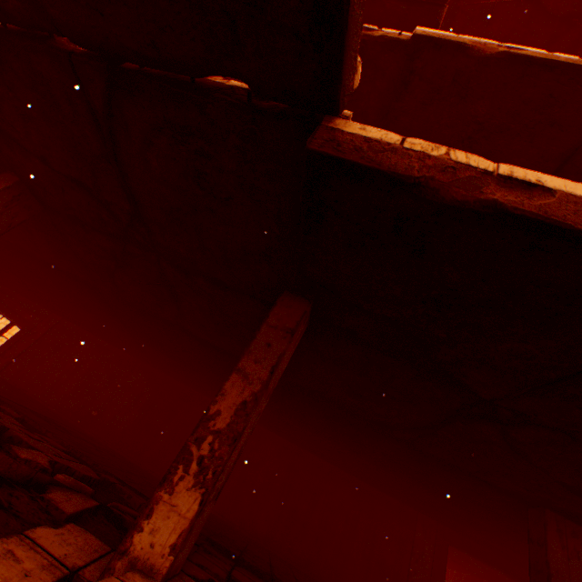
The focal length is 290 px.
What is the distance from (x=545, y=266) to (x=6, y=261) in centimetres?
1281

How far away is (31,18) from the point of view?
246 centimetres

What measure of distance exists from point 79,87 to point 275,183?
2.09 m

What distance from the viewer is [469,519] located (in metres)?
7.08

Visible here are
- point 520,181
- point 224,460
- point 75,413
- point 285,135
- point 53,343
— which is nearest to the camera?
point 520,181

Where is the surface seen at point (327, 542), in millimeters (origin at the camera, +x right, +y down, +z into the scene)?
(1029, 7027, 8133)

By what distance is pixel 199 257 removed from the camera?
4113 mm

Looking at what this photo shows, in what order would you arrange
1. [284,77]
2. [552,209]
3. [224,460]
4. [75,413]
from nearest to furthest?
1. [552,209]
2. [284,77]
3. [224,460]
4. [75,413]

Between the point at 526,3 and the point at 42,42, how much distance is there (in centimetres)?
1001

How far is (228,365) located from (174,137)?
5.09 m

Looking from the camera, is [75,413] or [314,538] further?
[75,413]

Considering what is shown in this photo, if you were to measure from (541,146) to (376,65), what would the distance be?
8.29ft

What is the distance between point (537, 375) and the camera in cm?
262

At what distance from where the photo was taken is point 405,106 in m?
4.30

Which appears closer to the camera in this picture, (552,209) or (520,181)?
(552,209)

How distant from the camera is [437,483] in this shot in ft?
20.4

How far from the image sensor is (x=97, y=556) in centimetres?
244

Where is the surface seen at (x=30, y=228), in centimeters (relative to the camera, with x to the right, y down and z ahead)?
(-548, -131, 612)

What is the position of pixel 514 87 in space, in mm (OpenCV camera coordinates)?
(2807, -2555, 3658)

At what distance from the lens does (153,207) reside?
369cm

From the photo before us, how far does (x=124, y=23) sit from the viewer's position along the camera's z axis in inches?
81.4

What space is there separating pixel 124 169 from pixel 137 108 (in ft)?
3.06

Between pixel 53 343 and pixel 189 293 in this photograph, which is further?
pixel 53 343
